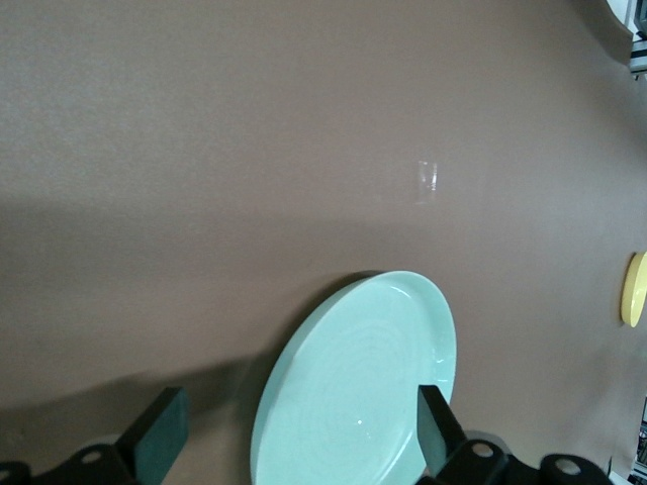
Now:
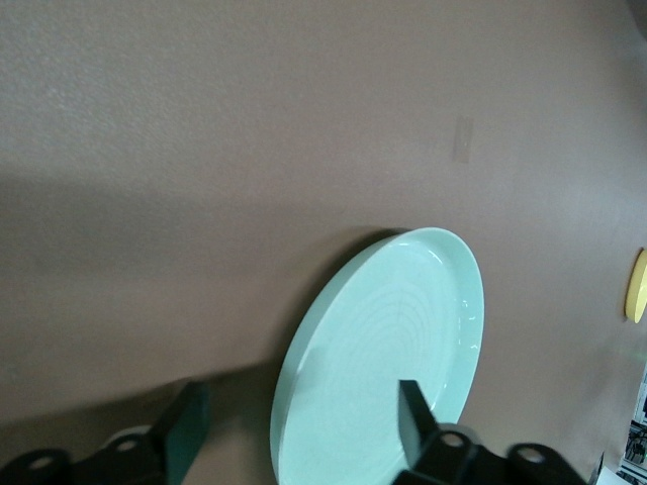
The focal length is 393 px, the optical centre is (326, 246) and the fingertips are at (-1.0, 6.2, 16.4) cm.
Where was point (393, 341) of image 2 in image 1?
[368, 371]
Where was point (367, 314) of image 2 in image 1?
[342, 349]
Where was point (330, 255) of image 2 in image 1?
[303, 300]
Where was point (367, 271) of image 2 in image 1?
[340, 311]
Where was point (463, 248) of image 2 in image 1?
[432, 288]
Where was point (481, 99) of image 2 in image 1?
[441, 140]
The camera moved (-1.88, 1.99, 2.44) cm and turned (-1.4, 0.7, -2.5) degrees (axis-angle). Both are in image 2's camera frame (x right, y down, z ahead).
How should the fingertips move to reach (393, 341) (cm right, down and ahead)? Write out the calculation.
In image 1: (368, 371)
Lens distortion: small
With the camera's turn undone = (368, 371) rotated by (1.4, -0.7, 2.5) degrees = (358, 362)
Parallax in x = 358 - 393 = -35 px
Pixels from centre = 358 - 326 = 32 px
Depth = (focal length * move right - pixels from centre * move ahead) / parallax = (393 * (-1.88) - 32 * 2.44) / (-35) = (-738.84 - 78.08) / (-35) = -816.92 / (-35) = 23.3 cm
Right of the camera = (x - centre x) * depth / focal length = (393 - 326) * 23.3 / 393 = 4.0 cm
Down from the camera = (y - centre y) * depth / focal length = (341 - 246) * 23.3 / 393 = 5.6 cm
From the fingertips = (right, down, depth) - fingertips = (4.0, 5.6, 23.3) - (-1.0, 6.2, 16.4) = (5.0, -0.6, 6.9) cm
Between the fingers? no
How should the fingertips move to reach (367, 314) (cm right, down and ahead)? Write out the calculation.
In image 1: (342, 349)
Lens distortion: small
With the camera's turn undone = (342, 349) rotated by (1.4, -0.7, 2.5) degrees = (333, 339)
Parallax in x = 333 - 367 = -34 px
Pixels from centre = 333 - 326 = 7 px
Depth = (focal length * move right - pixels from centre * move ahead) / parallax = (393 * (-1.88) - 7 * 2.44) / (-34) = (-738.84 - 17.08) / (-34) = -755.92 / (-34) = 22.2 cm
Right of the camera = (x - centre x) * depth / focal length = (367 - 326) * 22.2 / 393 = 2.3 cm
Down from the camera = (y - centre y) * depth / focal length = (314 - 246) * 22.2 / 393 = 3.8 cm
From the fingertips = (right, down, depth) - fingertips = (2.3, 3.8, 22.2) - (-1.0, 6.2, 16.4) = (3.3, -2.4, 5.8) cm
Between the fingers? no
